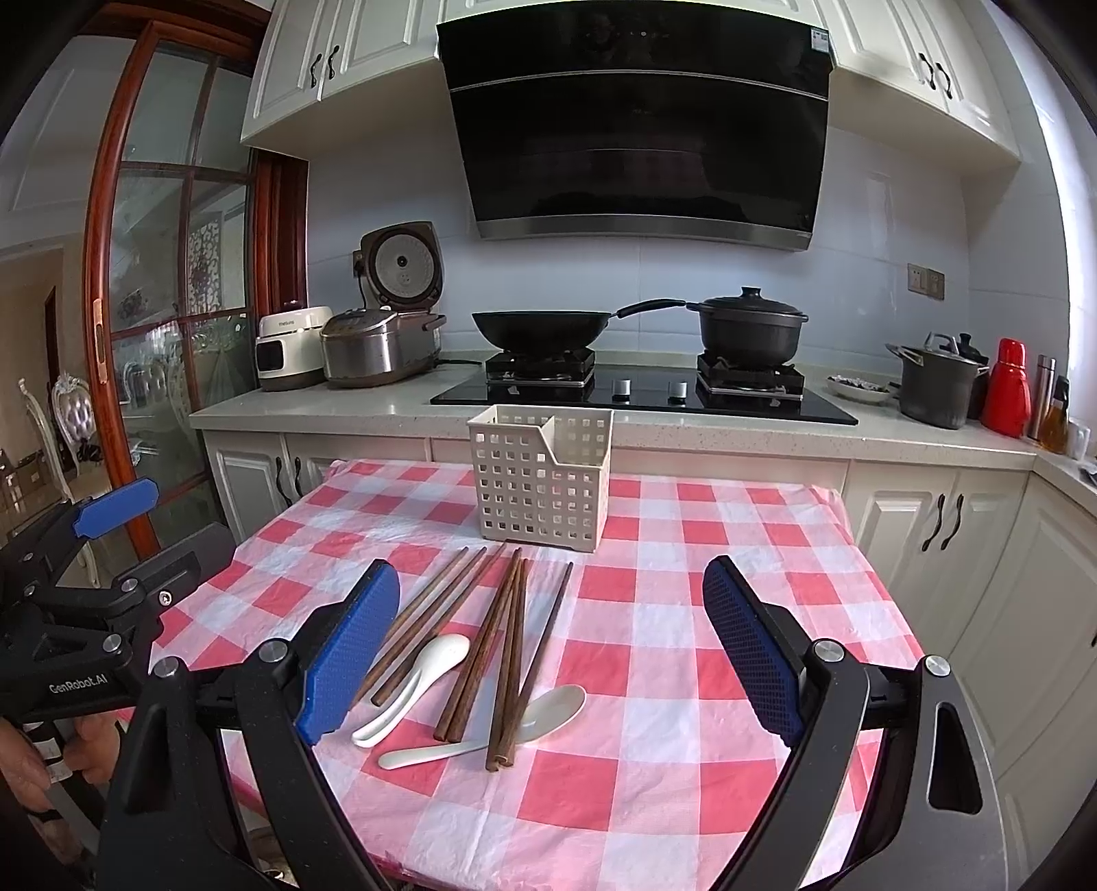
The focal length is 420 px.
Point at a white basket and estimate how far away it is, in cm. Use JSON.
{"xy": [539, 462], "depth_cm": 44.3}
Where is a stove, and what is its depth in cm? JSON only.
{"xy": [573, 378], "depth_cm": 85.6}
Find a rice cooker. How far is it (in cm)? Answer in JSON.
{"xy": [287, 345], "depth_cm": 96.2}
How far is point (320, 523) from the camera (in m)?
0.527
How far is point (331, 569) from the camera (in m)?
0.430
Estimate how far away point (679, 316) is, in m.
1.116
